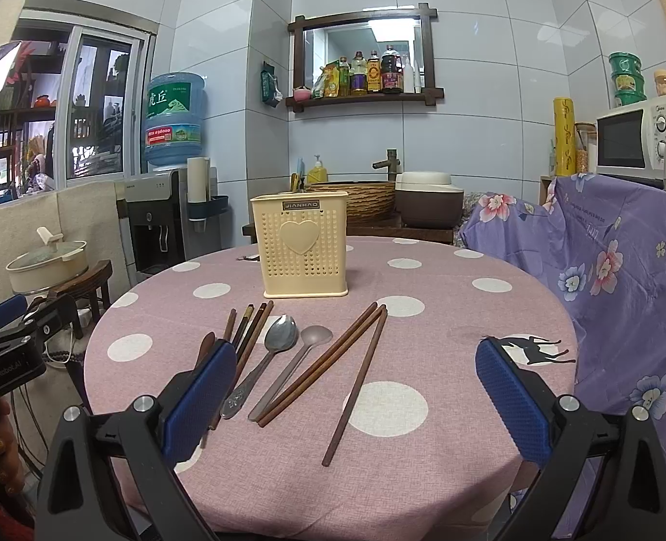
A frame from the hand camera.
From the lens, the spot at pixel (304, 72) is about 1287 millimetres away.
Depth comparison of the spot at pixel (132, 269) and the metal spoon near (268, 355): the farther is the spot at pixel (132, 269).
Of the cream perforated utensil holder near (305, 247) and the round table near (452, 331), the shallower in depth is the round table.
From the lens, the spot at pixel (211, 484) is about 152 millimetres away.
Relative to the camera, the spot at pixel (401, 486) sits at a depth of 151 millimetres.
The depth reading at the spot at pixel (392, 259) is 625 millimetres.
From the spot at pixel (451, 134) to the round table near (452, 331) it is 1188 millimetres.
